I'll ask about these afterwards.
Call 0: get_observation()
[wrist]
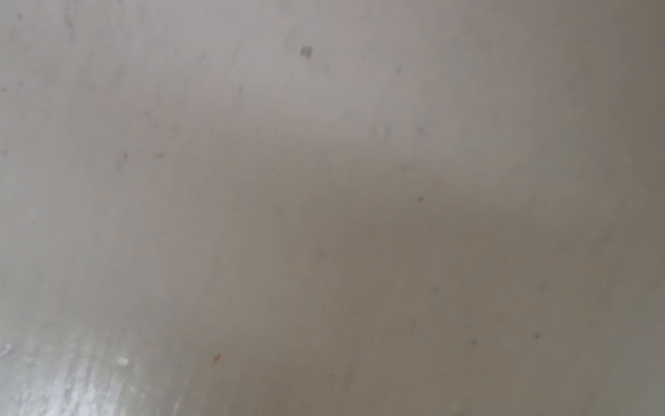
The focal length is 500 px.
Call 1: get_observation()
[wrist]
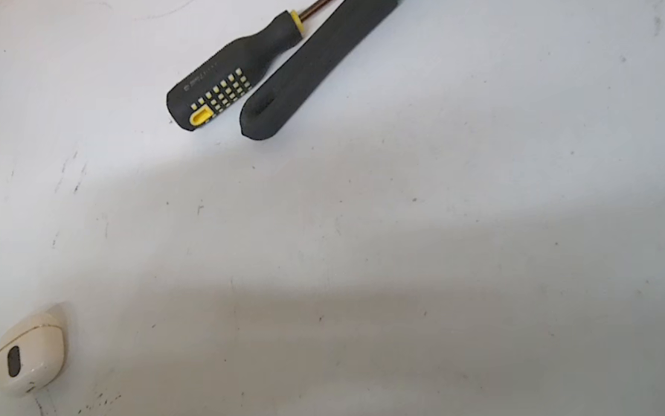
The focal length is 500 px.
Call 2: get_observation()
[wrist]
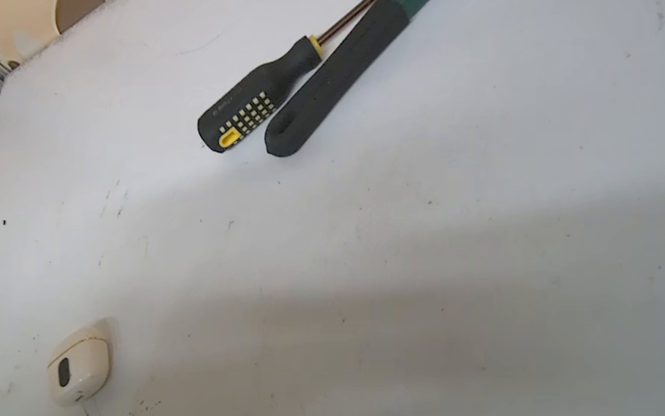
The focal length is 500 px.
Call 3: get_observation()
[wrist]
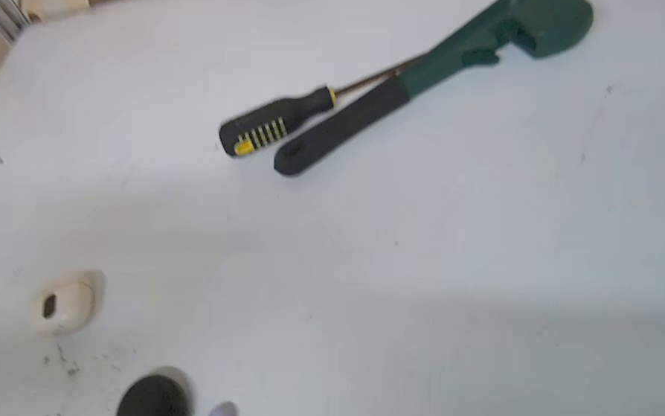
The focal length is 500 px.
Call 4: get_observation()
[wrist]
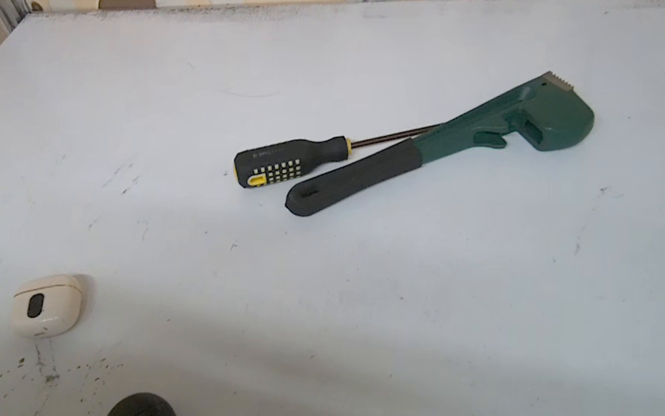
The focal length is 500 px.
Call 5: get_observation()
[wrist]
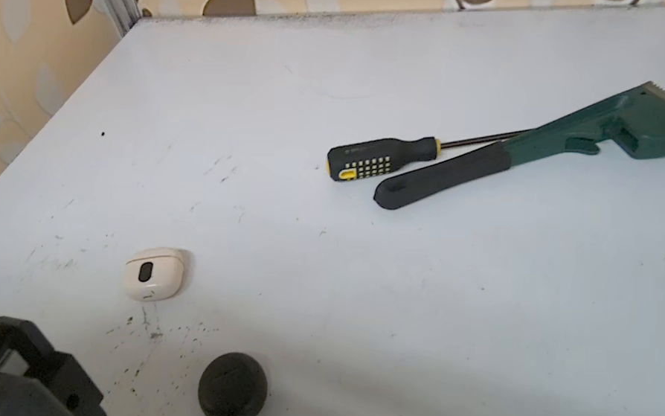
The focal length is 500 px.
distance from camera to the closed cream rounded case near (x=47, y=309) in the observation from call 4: 0.330m
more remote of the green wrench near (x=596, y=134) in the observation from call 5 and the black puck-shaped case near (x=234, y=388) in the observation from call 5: The green wrench
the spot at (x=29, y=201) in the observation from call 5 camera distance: 0.528m
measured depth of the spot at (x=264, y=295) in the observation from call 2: 0.287m
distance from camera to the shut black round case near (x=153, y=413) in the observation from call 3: 0.286m
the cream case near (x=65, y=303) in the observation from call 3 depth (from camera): 0.349m
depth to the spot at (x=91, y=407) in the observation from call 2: 0.320m
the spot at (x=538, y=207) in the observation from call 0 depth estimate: 0.094m
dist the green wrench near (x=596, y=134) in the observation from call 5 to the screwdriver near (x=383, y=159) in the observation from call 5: 0.156m
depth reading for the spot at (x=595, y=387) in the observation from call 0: 0.099m
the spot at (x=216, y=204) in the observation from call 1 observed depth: 0.298m
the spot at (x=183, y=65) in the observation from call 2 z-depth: 0.424m
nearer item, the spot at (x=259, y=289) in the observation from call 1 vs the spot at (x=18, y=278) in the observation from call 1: The spot at (x=259, y=289) in the observation from call 1
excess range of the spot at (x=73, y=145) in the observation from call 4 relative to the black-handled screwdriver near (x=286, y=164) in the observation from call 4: 0.081m
